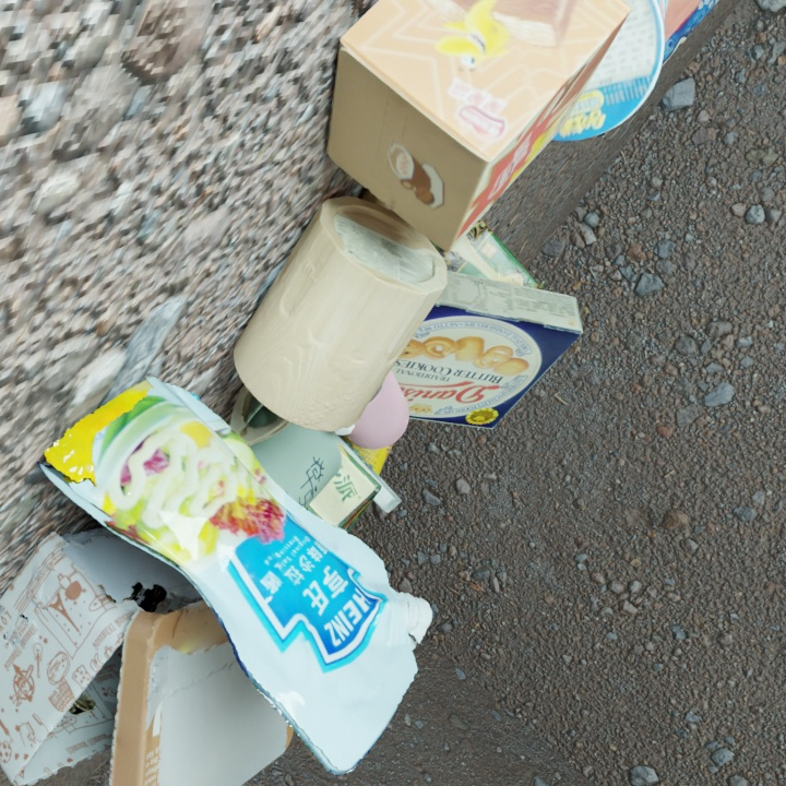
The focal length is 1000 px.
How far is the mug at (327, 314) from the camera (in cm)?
56.9
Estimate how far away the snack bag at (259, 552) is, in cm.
46.3
